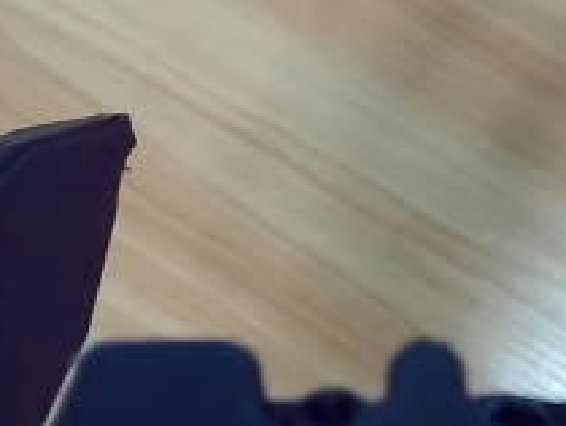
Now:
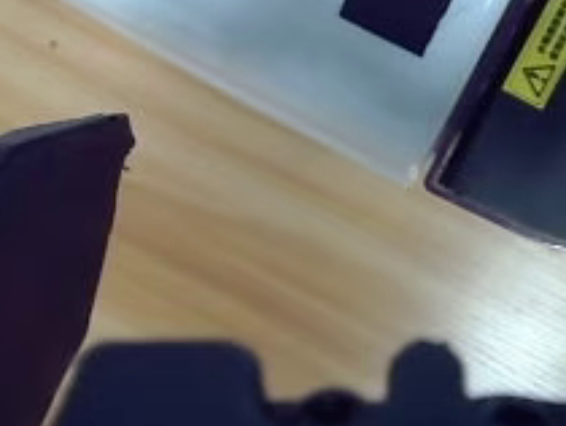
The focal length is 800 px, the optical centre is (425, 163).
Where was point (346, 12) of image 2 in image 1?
out of view
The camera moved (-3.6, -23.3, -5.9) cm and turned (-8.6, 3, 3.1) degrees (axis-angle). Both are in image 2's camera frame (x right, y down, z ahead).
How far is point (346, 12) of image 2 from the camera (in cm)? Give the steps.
In image 1: out of view, so can't triangulate
Depth ≈ 16.4 cm
